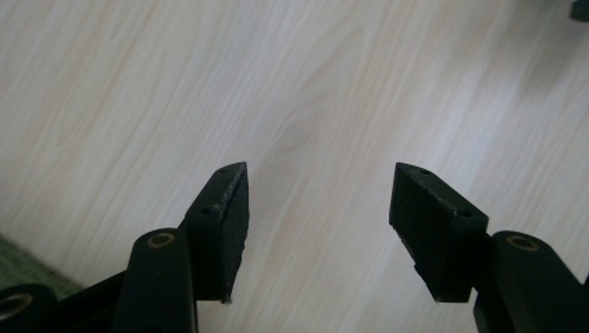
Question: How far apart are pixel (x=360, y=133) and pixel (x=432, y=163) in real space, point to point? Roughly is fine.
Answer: roughly 6cm

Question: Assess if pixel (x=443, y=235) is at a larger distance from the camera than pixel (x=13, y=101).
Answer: nope

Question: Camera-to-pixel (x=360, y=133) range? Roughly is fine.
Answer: roughly 24cm

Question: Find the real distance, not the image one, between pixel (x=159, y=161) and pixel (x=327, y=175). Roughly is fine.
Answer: roughly 14cm

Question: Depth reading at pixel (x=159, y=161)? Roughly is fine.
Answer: roughly 24cm

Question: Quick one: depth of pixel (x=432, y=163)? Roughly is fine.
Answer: roughly 24cm

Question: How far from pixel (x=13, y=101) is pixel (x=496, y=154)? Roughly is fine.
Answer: roughly 40cm

